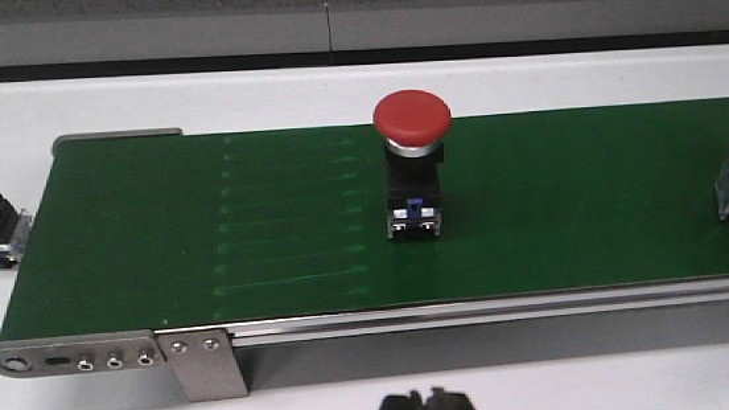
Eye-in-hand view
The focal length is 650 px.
<question>Ignore everything else; how wide is the red button at (412,118)?</question>
<answer>About 36 mm, judging by the image.</answer>
<question>Depth reading at the red button at (412,118)?</question>
<answer>Somewhere near 307 mm.</answer>
